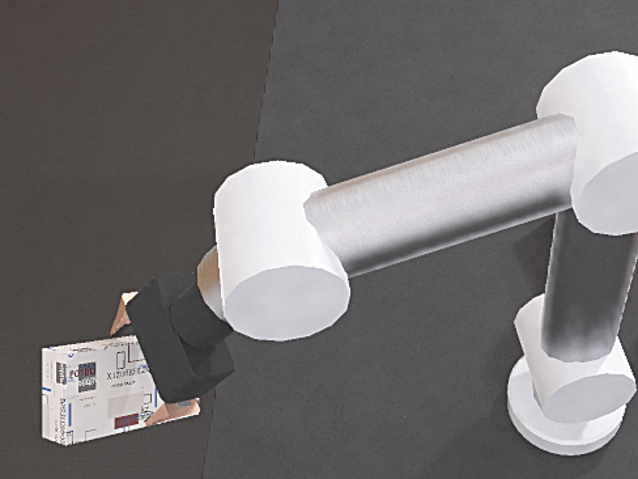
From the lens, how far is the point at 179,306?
91.5cm

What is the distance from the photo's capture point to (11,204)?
2505 millimetres

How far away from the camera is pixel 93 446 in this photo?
204.3 cm

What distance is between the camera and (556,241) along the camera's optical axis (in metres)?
0.936

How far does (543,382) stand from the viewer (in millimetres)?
1072

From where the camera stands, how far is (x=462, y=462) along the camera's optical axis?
1.175 meters

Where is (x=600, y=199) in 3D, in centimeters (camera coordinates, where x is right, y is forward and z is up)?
(23.7, 80.1, 3.4)

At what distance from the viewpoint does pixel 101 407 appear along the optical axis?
980mm

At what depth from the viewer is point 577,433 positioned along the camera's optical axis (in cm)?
114.3

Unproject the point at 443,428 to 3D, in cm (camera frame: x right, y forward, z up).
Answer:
(15.7, 120.6, -23.8)

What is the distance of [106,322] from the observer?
2.239m

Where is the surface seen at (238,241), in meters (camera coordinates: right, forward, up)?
(-0.068, 0.817, -0.002)
